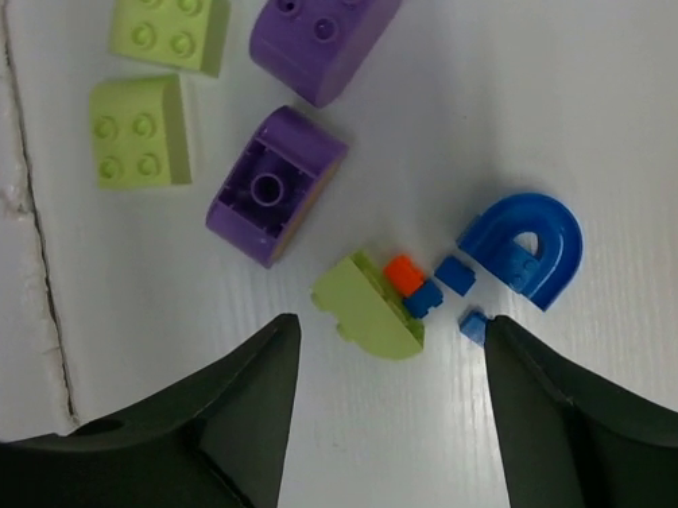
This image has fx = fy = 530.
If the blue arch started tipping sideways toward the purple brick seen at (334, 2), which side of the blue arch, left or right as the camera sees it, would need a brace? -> left
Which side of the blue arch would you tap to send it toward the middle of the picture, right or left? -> right
